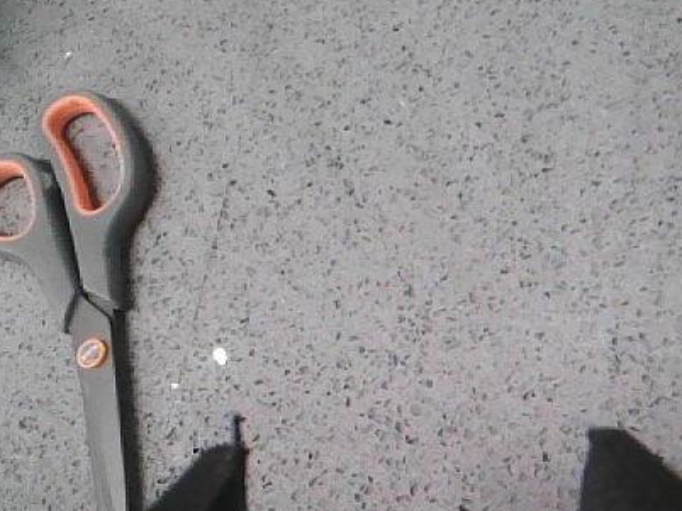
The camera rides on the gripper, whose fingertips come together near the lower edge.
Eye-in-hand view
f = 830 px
right of the claw: the scissors?

no

What's the along-axis gap between the gripper tips and the scissors in centimetres?

19.3

